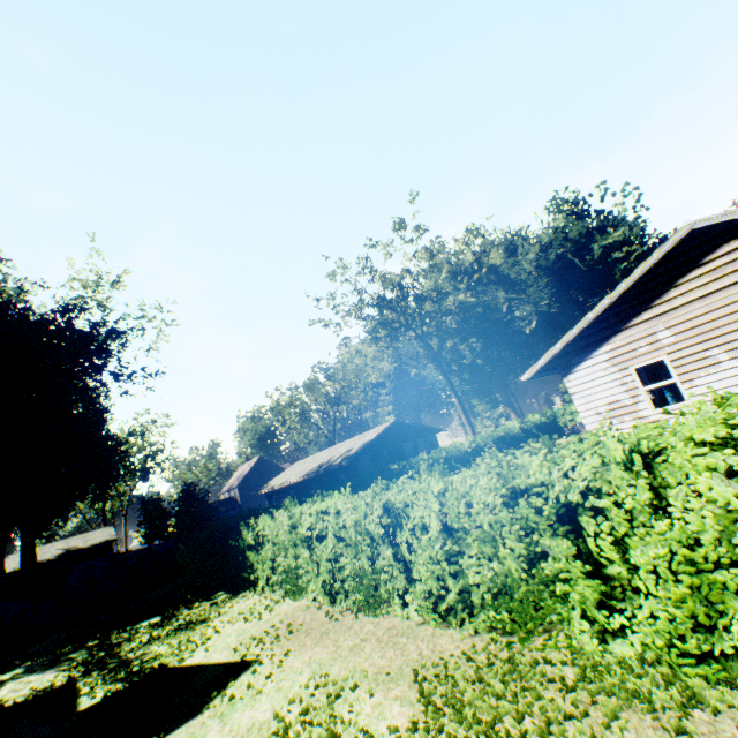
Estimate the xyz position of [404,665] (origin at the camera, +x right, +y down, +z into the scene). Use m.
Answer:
(0.51, 4.33, 5.38)

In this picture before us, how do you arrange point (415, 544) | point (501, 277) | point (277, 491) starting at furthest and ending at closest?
point (501, 277), point (277, 491), point (415, 544)

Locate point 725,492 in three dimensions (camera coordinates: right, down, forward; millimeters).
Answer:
(3175, 1103, 3283)

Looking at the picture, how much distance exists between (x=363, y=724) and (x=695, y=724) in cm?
336

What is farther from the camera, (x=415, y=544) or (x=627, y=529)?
(x=415, y=544)

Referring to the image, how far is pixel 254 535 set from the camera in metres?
12.5

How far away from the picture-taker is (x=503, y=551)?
17.2 feet

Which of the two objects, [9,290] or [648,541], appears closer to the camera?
[648,541]

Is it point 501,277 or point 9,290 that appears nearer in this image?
point 9,290

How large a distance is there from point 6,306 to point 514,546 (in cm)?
3841

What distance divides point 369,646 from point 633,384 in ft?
36.6

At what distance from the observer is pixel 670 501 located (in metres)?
3.74

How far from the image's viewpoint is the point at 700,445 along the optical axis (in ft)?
12.1

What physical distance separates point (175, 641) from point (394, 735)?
8.72 meters

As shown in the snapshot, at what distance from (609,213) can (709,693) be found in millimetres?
74412

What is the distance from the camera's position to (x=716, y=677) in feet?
11.4

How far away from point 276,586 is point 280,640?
12.1ft

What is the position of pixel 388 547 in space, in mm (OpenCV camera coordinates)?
(381, 3565, 7383)

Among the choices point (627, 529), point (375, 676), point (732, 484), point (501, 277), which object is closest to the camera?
point (732, 484)

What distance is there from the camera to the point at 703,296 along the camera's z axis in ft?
34.6

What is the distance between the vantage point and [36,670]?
10289 millimetres

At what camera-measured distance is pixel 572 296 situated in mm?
63812

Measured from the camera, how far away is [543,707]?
12.3 ft
